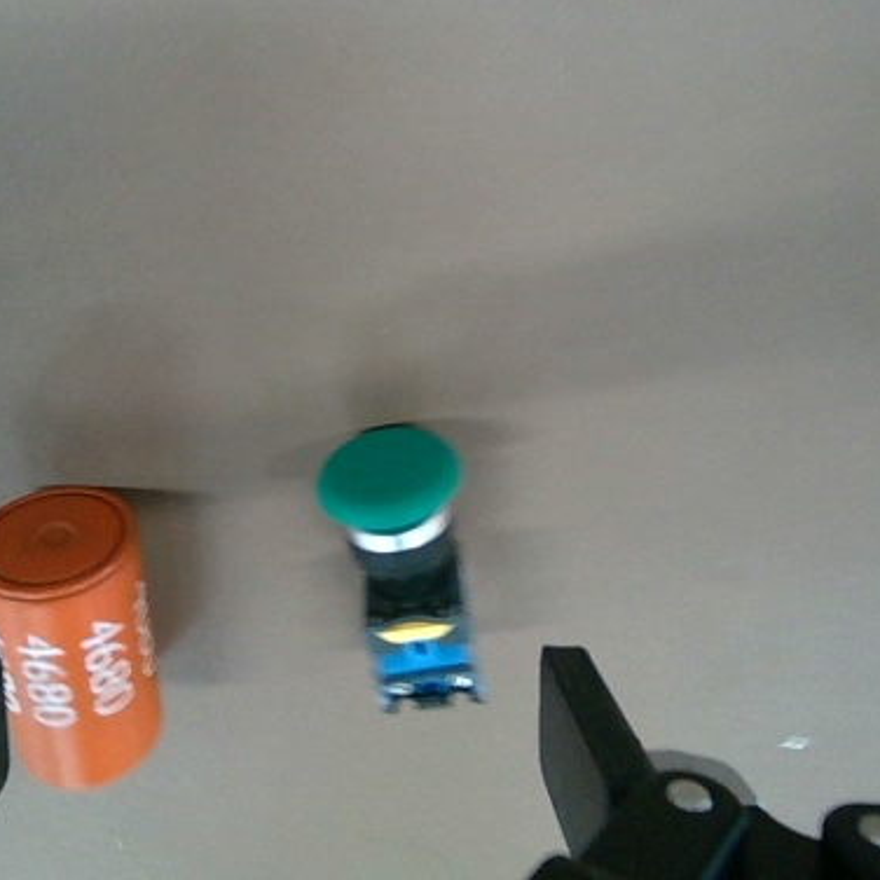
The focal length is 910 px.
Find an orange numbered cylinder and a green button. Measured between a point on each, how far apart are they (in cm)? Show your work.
Orange numbered cylinder: pixel (59, 574), depth ≈ 23.9 cm
Green button: pixel (392, 476), depth ≈ 23.7 cm
Difference across the image ≈ 9.2 cm
Depth difference = 23.9 − 23.7 = 0.2 cm
Total distance = √(difference across the image² + depth difference²) = √(9.2² + 0.2²) = 9.2 cm
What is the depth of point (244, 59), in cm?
21.0
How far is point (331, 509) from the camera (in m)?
0.234
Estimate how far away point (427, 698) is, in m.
0.258
